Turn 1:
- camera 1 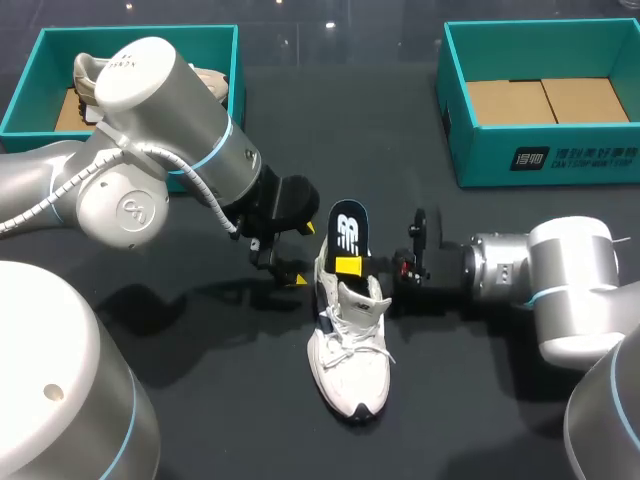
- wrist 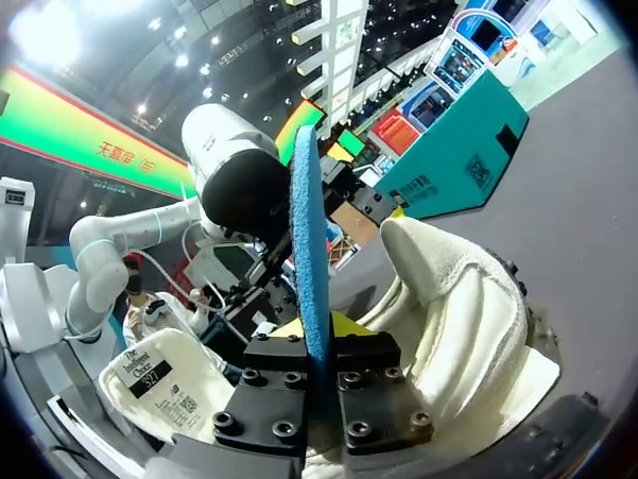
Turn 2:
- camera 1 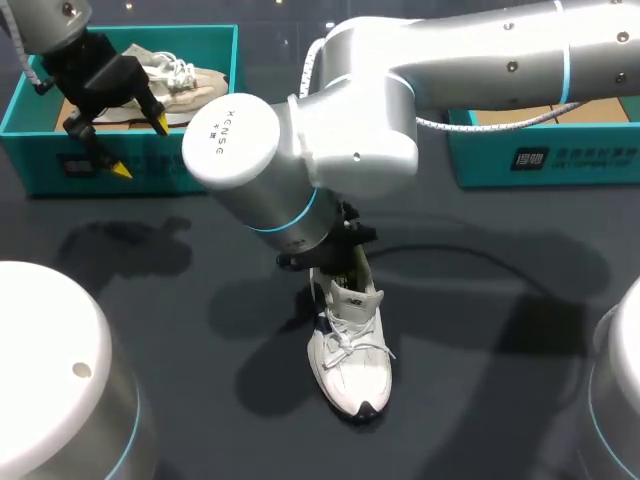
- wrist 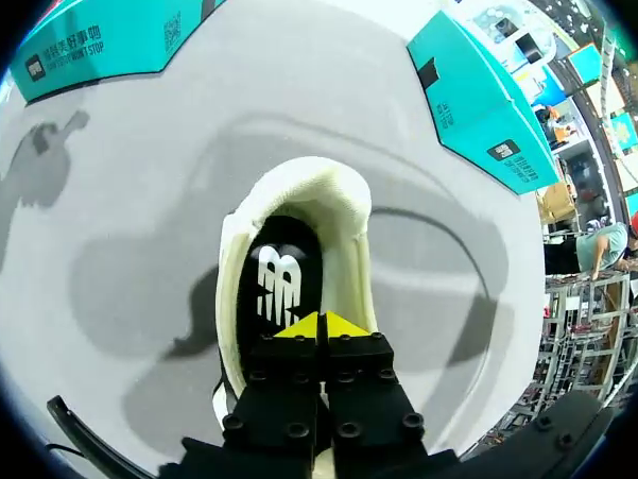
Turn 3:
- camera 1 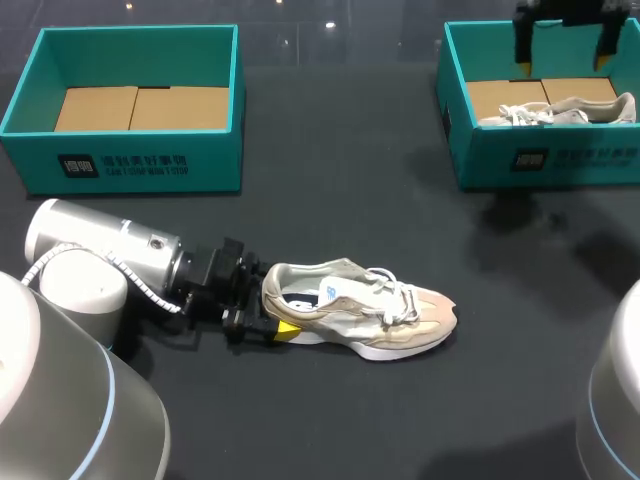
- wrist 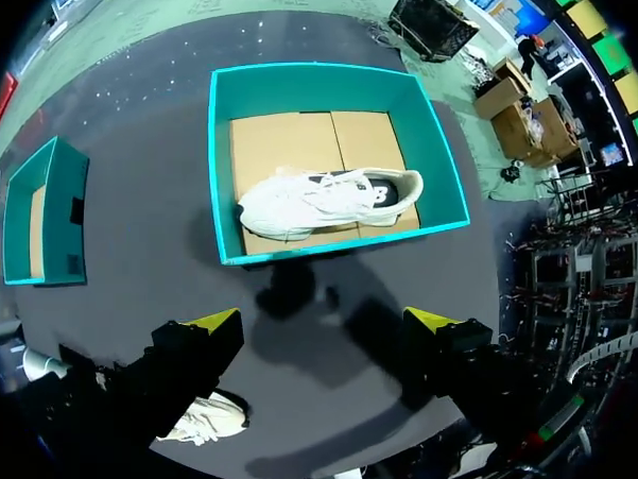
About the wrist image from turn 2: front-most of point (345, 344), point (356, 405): point (356, 405)
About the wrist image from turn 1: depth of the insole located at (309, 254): 7.2 cm
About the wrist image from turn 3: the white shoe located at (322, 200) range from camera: 31.7 cm
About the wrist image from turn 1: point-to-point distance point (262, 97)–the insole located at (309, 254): 754.9 cm
